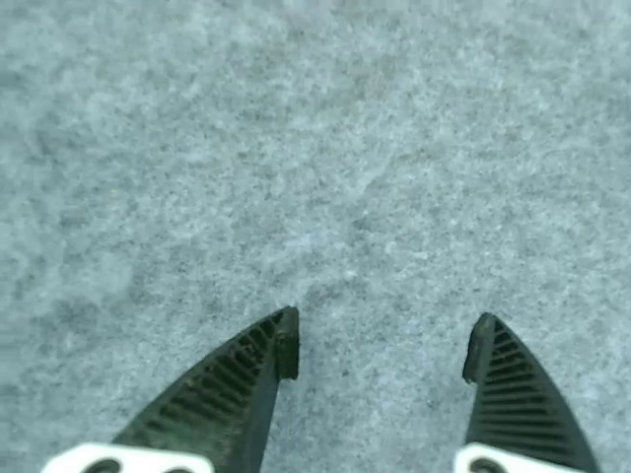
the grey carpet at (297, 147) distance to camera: 5.0 inches
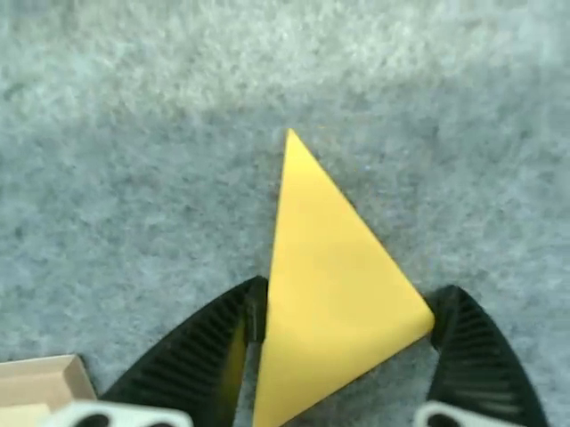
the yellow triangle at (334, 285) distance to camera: 4.2 inches
